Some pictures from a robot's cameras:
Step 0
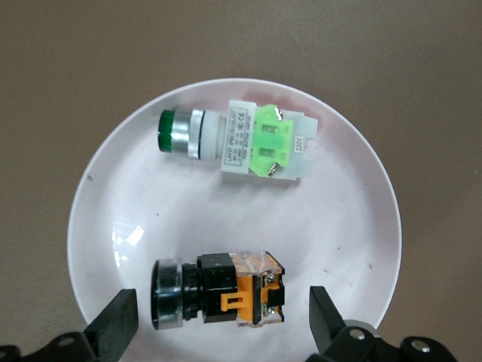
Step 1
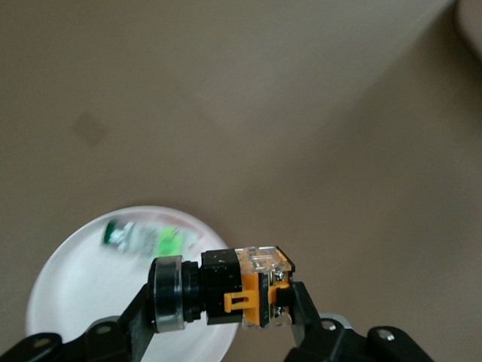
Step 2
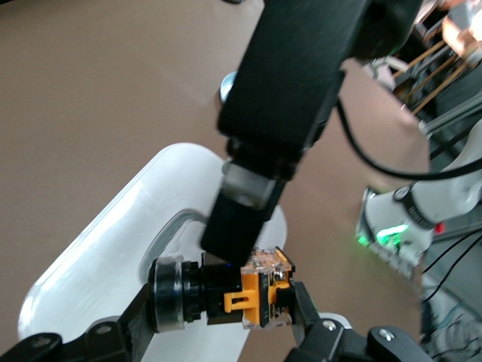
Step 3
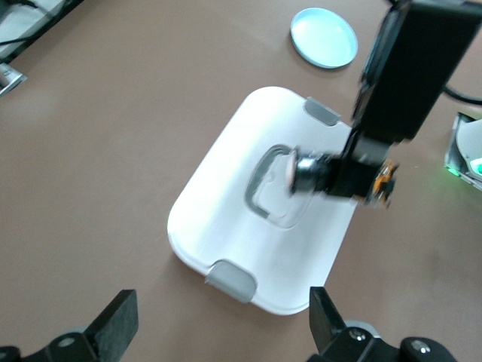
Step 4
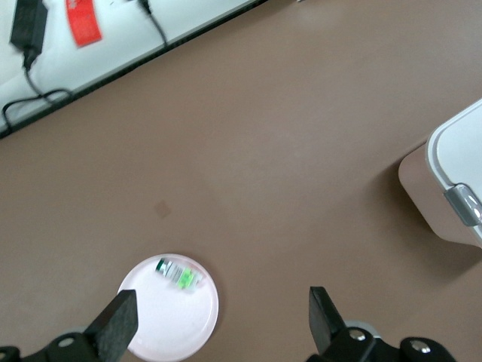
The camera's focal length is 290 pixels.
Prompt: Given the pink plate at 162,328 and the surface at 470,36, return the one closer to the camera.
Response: pink plate at 162,328

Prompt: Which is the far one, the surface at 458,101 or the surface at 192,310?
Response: surface at 458,101

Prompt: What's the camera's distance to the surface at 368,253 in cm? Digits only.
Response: 57.9

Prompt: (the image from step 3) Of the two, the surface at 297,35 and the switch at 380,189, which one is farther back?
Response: surface at 297,35

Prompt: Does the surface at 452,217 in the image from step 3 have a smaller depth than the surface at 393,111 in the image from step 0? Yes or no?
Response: no

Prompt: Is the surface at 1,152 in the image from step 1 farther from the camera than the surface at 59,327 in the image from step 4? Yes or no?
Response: no

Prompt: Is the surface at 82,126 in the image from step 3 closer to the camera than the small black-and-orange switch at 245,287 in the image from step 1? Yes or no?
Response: no

